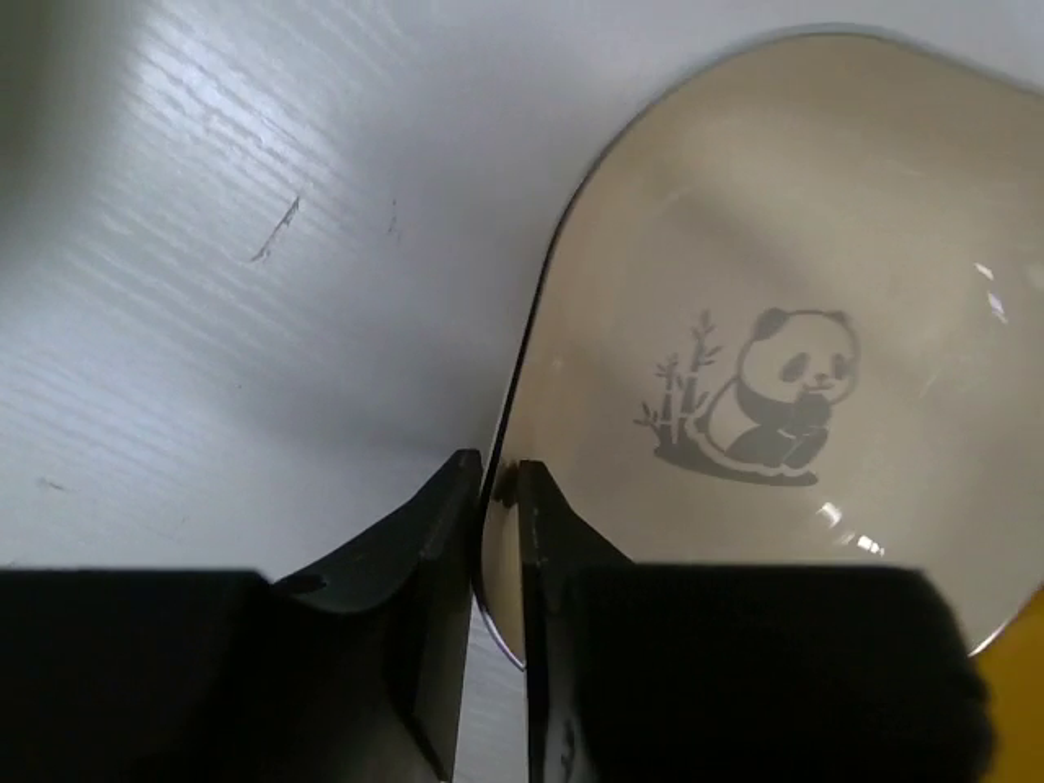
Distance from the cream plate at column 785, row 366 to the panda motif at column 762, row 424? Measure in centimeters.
I'd say 1.6cm.

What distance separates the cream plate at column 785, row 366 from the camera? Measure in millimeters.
About 156mm.

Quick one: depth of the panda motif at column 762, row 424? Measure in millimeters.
It's 160mm away.

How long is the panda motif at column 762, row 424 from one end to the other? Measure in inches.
Maybe 1.8in.

